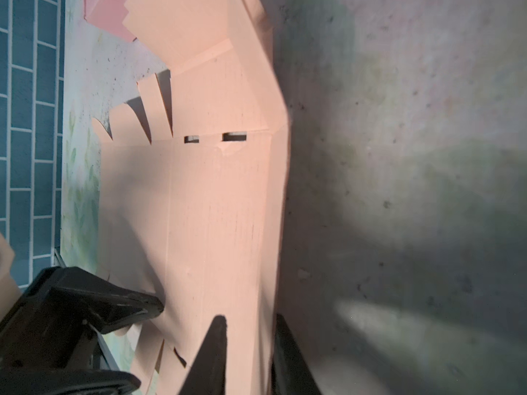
From the tips of the fingers, how far is it to the cardboard seen at column 193, row 199?
8.2 cm

